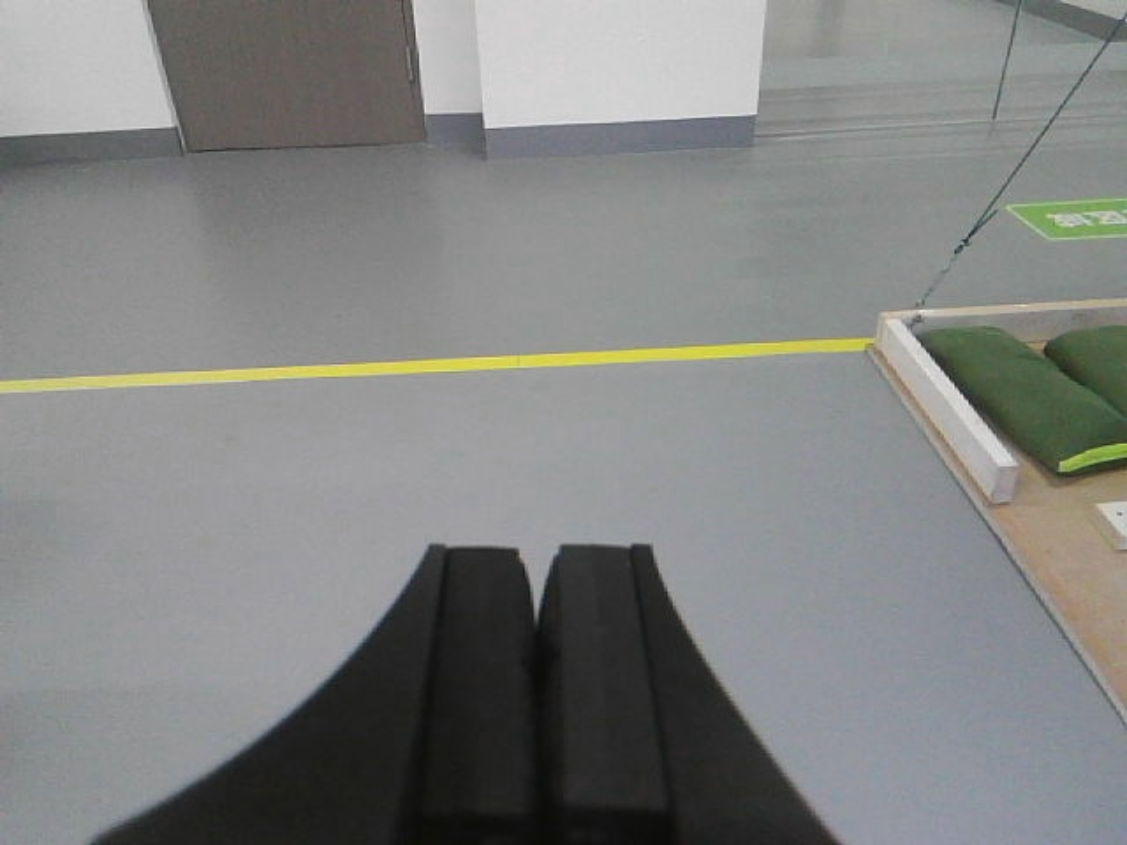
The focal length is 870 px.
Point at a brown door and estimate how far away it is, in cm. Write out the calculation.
Location: (291, 69)
Edge pixels: (167, 76), (418, 67)
Span in the image = √((418 - 167)² + (76 - 67)²) = 251 px
True span ≈ 91.7 cm
Distance = focal length × true span / span in the image = 870 × 91.7 / 251 = 317.8 cm
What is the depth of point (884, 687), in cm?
115.1
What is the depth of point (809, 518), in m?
1.436
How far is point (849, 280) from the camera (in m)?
2.177
